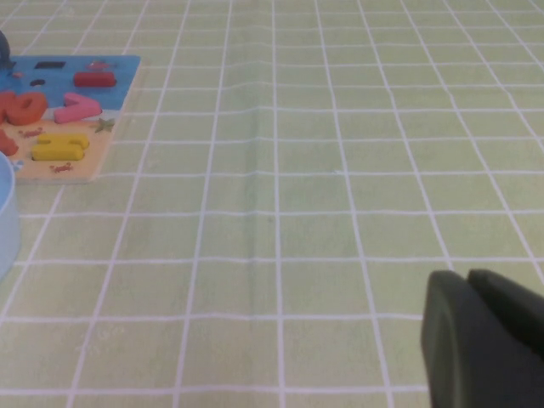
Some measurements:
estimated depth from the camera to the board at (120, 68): 46cm
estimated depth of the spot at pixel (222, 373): 24cm
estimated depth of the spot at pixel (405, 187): 34cm
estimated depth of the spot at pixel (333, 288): 28cm
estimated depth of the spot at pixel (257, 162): 36cm
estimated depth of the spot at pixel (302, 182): 34cm
